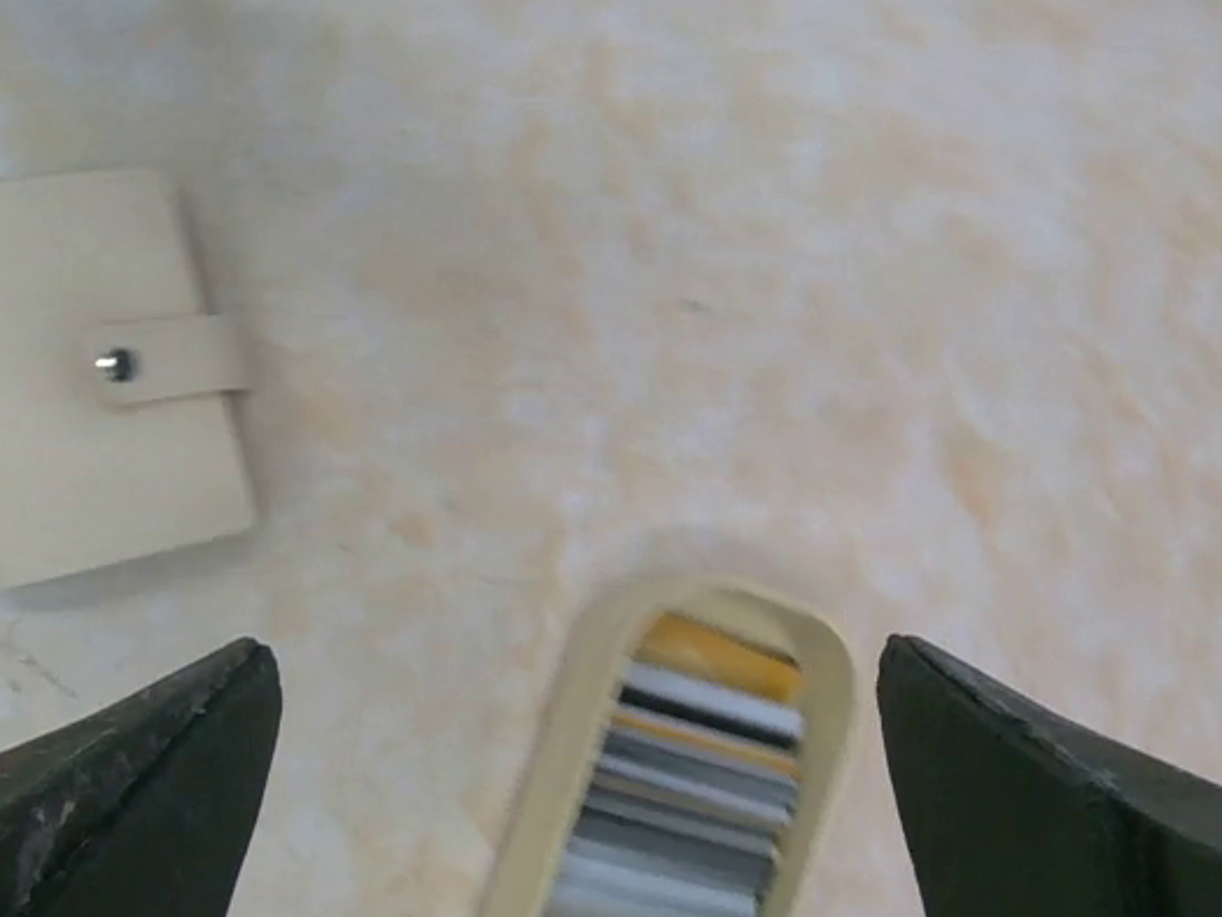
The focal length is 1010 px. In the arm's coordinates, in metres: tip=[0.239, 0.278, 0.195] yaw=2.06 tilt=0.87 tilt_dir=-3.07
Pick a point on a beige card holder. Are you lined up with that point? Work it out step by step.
Beige card holder: at (78, 367)
Spot straight below the gripper: (324, 528)
Error right in the image ~ -0.068 m
Error up in the image ~ 0.049 m
Image right, in the arm's axes = (cos(yaw), sin(yaw)) = (cos(2.06), sin(2.06)) = (-0.470, 0.883)
Image up, in the arm's axes = (-sin(yaw), cos(yaw)) = (-0.883, -0.470)
Move = error right * image right + error up * image up = -0.068 * (-0.470, 0.883) + 0.049 * (-0.883, -0.470) = (-0.011, -0.083) m
Goal = tip + move = (0.239, 0.278) + (-0.011, -0.083) = (0.228, 0.195) m
Distance to move = sqrt((-0.011)**2 + (-0.083)**2) = 0.084 m
Lined up (within 0.02 m)? 0.084 >= 0.02, so no
